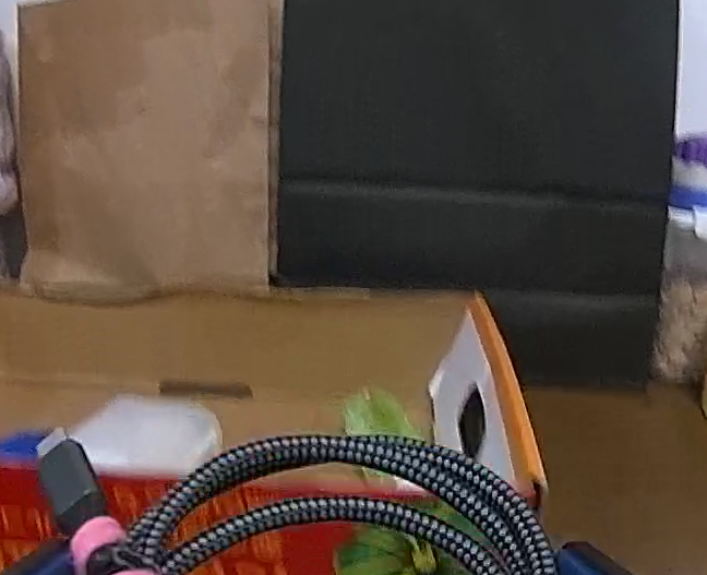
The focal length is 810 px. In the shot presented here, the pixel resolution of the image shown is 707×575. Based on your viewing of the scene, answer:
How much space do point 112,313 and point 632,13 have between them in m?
0.375

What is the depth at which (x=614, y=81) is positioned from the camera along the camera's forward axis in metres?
0.479

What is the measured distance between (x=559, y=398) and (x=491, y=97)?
197 mm

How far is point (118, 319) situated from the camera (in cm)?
49.0

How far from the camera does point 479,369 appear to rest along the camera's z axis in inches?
16.00

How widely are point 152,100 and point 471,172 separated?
0.762 feet

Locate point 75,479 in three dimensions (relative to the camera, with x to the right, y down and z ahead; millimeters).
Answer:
(-51, 35, 140)

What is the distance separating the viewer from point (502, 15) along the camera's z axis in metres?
0.479

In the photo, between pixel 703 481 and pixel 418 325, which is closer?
pixel 703 481

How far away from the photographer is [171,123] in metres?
0.559

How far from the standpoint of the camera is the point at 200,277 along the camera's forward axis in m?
0.572

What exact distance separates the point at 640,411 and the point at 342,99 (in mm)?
274

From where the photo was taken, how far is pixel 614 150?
0.489 meters

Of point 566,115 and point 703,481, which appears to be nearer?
point 703,481

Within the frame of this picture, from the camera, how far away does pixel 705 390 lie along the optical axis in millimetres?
496

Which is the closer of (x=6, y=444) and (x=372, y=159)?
(x=6, y=444)

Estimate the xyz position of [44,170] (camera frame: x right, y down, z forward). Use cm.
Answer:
(-23.7, -9.3, 59.0)

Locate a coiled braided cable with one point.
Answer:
(373, 555)
